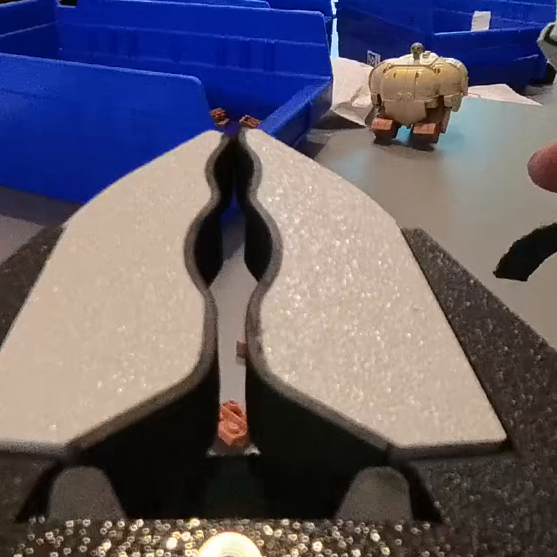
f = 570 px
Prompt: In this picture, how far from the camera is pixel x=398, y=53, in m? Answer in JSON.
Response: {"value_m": 0.805}

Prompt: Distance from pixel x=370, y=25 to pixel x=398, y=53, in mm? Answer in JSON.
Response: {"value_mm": 92}

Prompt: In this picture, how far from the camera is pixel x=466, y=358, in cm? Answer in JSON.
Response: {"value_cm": 7.8}

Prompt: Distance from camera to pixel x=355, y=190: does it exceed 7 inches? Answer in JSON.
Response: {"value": false}

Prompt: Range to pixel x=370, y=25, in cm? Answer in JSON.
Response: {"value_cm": 85.6}

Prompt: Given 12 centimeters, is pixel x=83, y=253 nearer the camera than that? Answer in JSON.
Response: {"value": true}

